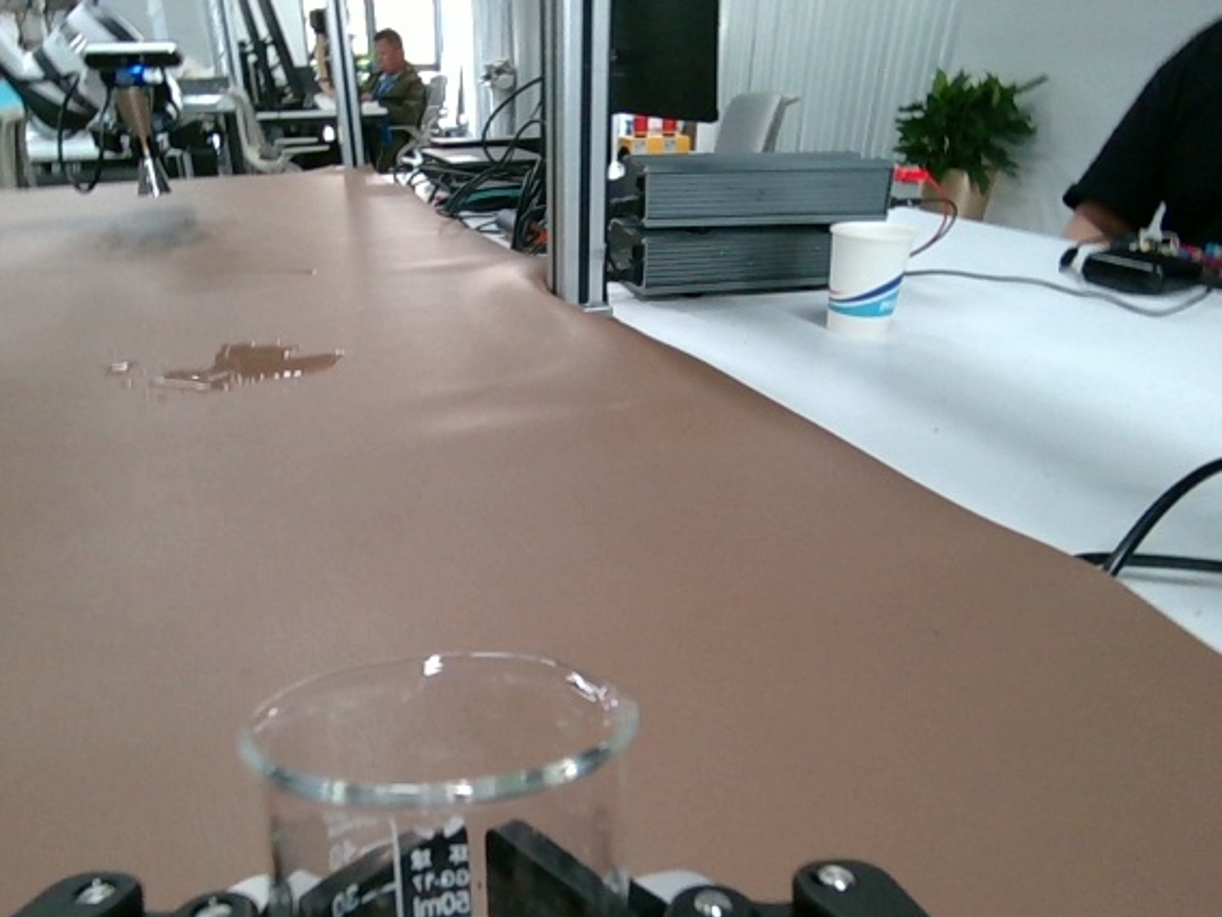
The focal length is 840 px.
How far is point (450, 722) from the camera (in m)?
0.151
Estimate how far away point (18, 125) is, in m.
1.965
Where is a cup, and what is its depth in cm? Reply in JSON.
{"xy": [870, 252], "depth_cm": 67.0}
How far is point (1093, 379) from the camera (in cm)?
61.0
